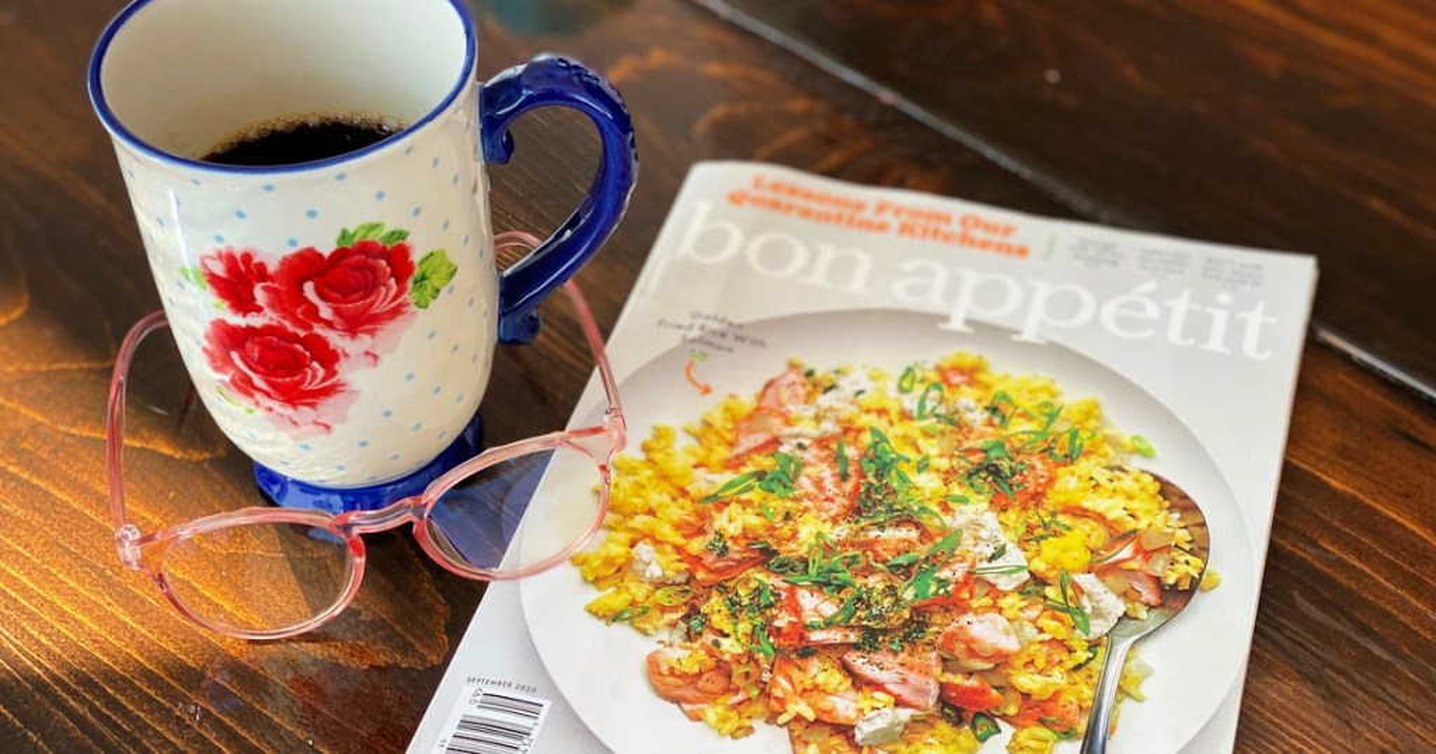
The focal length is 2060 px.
The eyeglasses is roughly 12.4 cm across.
End to end, the eyeglass lens seen at column 258, row 575 spans about 4.7 cm.
From the image, the width of the pink eyeglass frame is estimated at 13.0 cm.
The camera is separated from the pink eyeglass frame by 51.6 cm.
